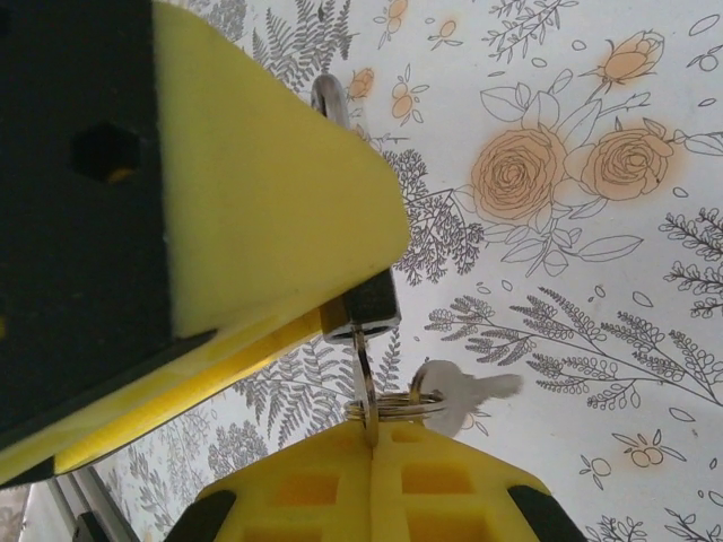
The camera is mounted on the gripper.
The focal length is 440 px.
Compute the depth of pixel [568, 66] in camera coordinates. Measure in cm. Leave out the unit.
17.4
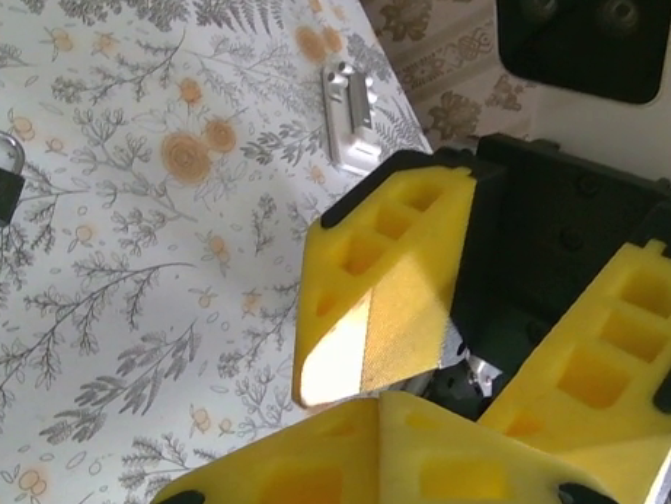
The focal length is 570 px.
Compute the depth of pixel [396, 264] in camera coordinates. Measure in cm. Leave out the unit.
12.2
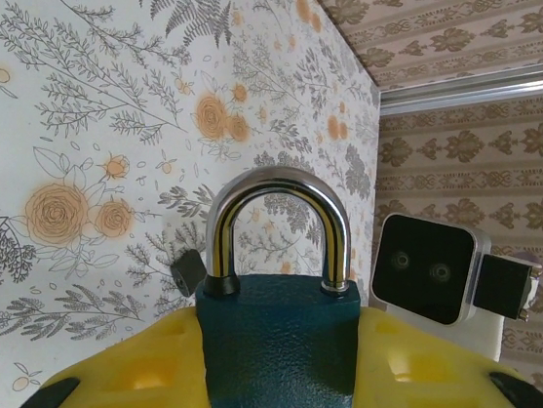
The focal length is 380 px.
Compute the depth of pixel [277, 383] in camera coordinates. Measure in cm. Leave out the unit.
8.6
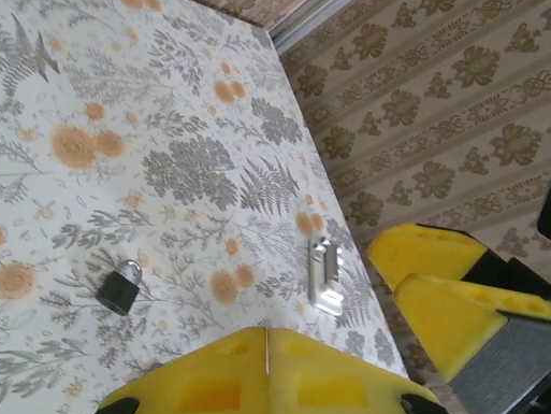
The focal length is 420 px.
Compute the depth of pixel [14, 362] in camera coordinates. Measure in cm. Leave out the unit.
30.0
